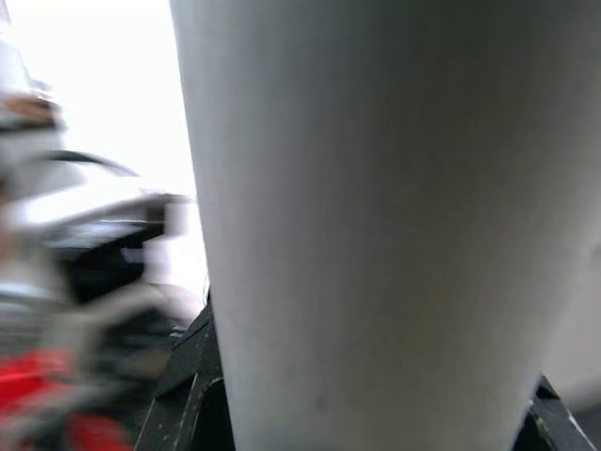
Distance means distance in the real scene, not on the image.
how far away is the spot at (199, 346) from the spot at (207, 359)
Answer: About 0.2 in apart.
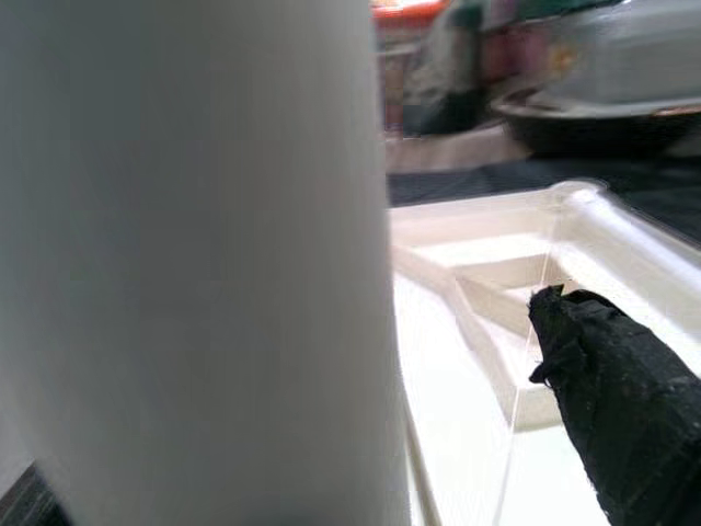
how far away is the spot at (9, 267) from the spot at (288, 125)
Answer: About 1.5 in apart.
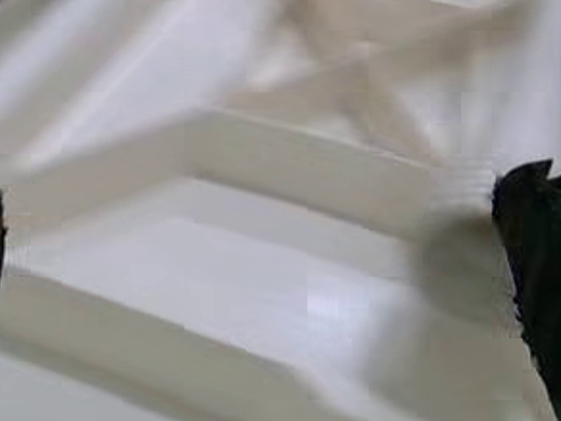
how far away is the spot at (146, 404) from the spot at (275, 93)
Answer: About 6.9 in apart.
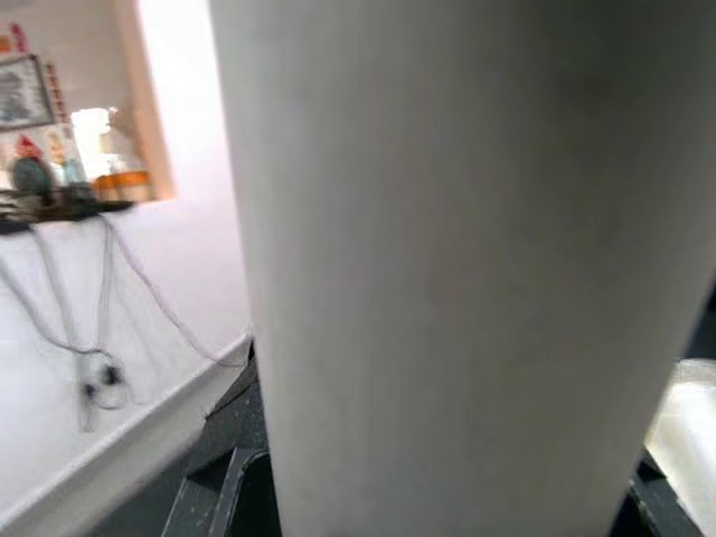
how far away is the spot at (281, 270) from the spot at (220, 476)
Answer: About 1.4 in apart.
